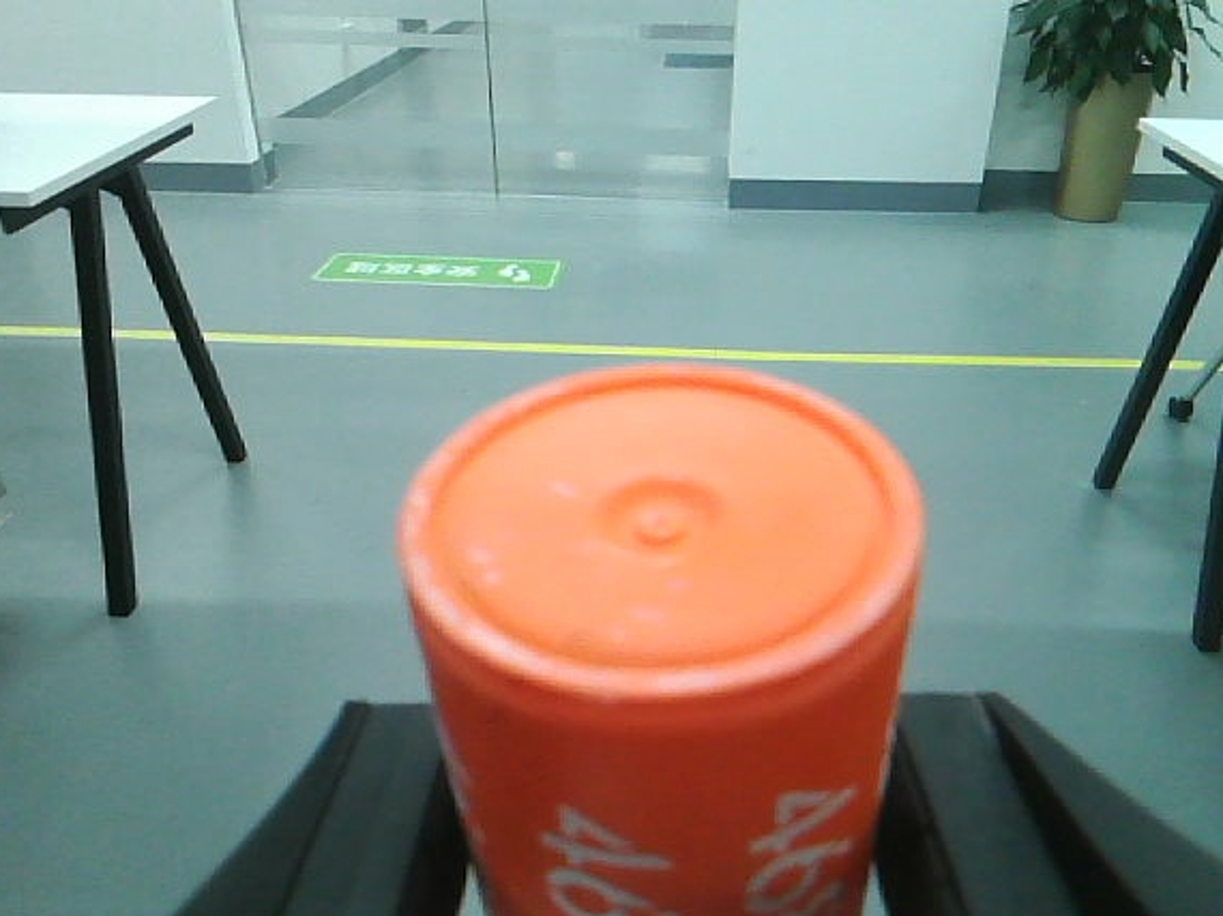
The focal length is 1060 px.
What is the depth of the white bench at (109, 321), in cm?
195.4
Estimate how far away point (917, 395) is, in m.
2.632
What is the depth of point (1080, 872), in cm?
8.1
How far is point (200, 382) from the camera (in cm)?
212.4
